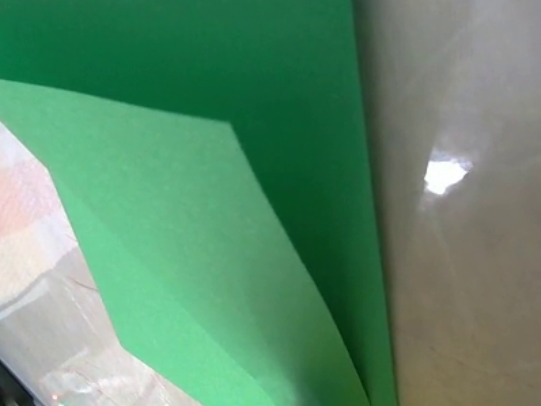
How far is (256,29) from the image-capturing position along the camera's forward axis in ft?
0.190

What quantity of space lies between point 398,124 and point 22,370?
34.8 cm

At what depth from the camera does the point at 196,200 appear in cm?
8.3

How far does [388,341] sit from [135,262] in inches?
2.56

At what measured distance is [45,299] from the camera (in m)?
0.194

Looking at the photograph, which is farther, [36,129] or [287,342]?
[36,129]

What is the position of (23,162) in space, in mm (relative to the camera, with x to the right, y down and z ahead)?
(-63, -10, 138)

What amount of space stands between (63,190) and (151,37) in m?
0.066

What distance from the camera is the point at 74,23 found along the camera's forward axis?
8.6cm

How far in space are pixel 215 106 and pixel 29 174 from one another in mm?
90

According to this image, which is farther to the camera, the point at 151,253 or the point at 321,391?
the point at 151,253

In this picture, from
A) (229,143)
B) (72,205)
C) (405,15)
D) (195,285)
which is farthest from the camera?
(72,205)

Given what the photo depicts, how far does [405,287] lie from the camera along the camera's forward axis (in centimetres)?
6.1

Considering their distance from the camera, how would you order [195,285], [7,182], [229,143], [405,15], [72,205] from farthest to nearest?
[7,182] > [72,205] > [195,285] > [229,143] > [405,15]

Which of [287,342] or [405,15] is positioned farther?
[287,342]

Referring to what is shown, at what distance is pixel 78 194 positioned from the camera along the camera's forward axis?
0.386 feet

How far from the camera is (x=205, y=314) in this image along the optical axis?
0.100 metres

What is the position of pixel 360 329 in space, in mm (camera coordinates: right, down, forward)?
(12, 16, 68)

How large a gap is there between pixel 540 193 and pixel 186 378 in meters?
0.100

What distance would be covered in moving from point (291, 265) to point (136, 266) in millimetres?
54

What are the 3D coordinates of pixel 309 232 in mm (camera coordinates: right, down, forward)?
(5, 4, 66)

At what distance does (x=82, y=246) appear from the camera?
13.5 cm

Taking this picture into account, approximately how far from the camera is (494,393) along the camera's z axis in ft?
0.191
